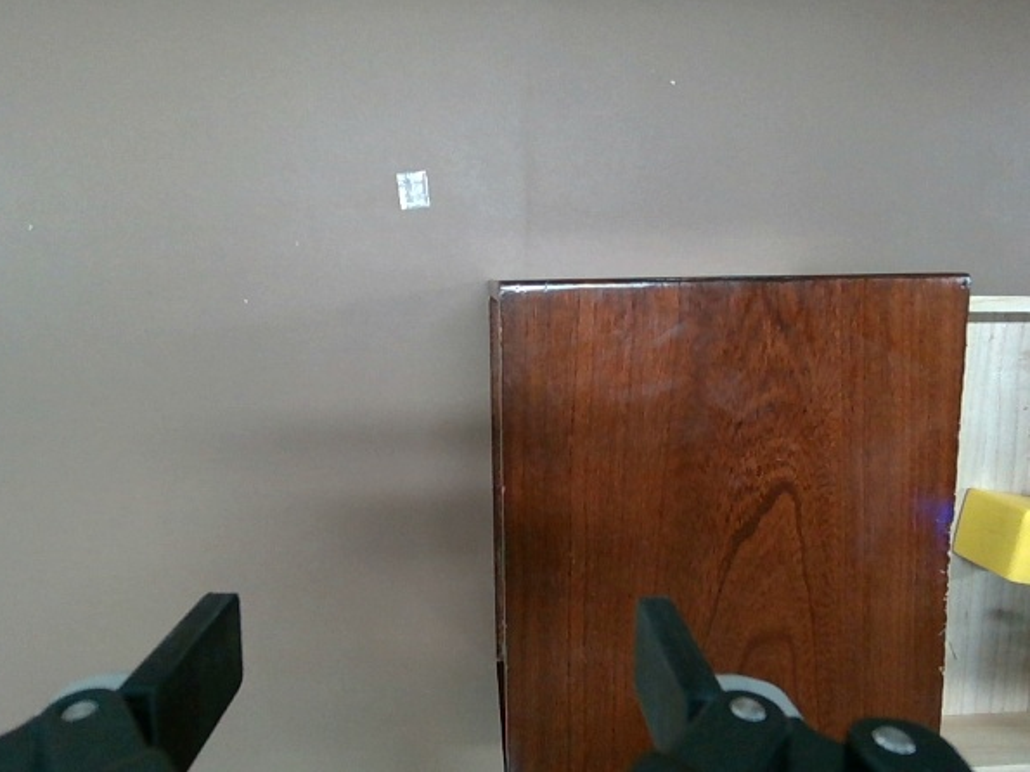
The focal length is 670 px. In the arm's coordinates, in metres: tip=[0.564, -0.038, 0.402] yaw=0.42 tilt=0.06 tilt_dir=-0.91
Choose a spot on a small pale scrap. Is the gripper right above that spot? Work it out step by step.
Small pale scrap: pixel (412, 182)
Spot straight below the gripper: (462, 367)
Offset right in the image ≈ -0.037 m
Offset up in the image ≈ 0.152 m
Image right, in the arm's axes = (cos(yaw), sin(yaw)) = (cos(0.42), sin(0.42)) = (0.913, 0.408)
Image up, in the arm's axes = (-sin(yaw), cos(yaw)) = (-0.408, 0.913)
Move = offset right * image right + offset up * image up = -0.037 * (0.913, 0.408) + 0.152 * (-0.408, 0.913) = (-0.096, 0.124) m
Goal = tip + move = (0.564, -0.038) + (-0.096, 0.124) = (0.468, 0.086) m
Length of the move = sqrt((-0.096)^2 + 0.124^2) = 0.157 m
Lined up (within 0.02 m)? 0.157 >= 0.02, so no
